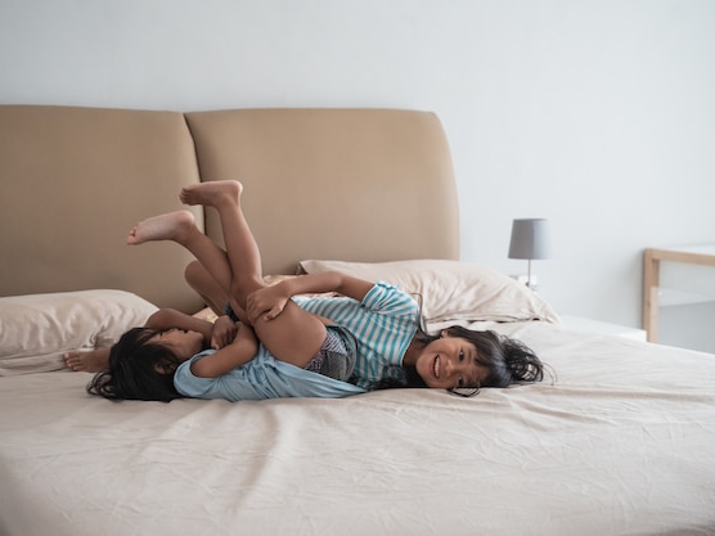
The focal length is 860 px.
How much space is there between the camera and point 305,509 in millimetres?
1207

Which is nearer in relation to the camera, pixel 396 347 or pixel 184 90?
pixel 396 347

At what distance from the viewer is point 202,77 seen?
3.04m

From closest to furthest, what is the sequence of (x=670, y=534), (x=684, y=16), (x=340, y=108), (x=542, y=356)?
(x=670, y=534) → (x=542, y=356) → (x=340, y=108) → (x=684, y=16)

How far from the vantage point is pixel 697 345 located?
420 centimetres

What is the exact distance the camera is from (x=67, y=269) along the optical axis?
2.64 metres

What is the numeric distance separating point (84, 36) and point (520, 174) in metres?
1.83

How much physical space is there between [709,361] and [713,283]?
1602mm

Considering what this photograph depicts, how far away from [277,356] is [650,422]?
79 cm

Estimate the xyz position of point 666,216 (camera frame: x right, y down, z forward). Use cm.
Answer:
(146, -24, 405)

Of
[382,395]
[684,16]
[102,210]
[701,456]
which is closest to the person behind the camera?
[701,456]

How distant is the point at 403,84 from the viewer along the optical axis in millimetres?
3400

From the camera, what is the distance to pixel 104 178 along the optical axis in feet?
8.91

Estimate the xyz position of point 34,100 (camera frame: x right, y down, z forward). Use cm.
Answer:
(-105, -54, 279)

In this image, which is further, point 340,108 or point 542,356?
point 340,108

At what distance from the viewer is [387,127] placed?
10.6ft

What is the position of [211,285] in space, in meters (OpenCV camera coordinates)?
(-0.39, 0.05, 2.29)

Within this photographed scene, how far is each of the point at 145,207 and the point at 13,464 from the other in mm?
1429

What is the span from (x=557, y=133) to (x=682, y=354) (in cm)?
167

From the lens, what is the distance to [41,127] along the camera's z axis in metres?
2.66

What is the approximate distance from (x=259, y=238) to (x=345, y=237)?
33 centimetres

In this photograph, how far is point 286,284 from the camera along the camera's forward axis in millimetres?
1955

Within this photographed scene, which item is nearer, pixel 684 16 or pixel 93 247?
pixel 93 247
